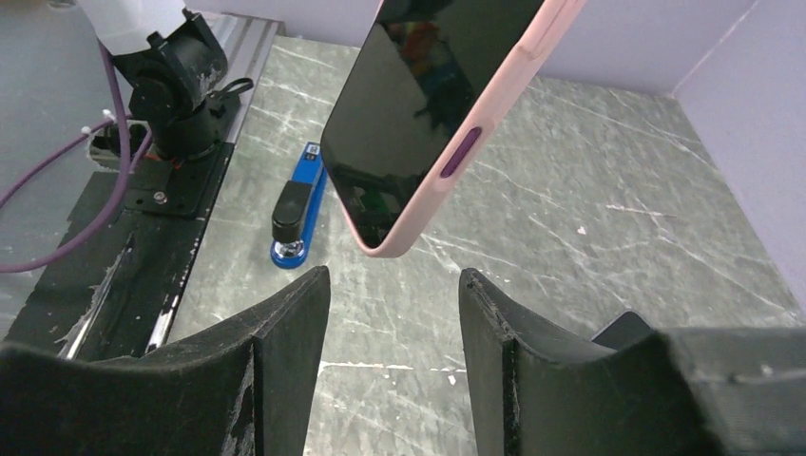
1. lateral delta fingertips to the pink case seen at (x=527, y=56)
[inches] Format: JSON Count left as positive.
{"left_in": -1.4}
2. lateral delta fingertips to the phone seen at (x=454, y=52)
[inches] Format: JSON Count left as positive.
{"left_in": -0.7}
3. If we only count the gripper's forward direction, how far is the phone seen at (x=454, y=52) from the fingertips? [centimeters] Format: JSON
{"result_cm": 3.5}
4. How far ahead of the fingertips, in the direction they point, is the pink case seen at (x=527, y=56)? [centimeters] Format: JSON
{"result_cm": 1.9}
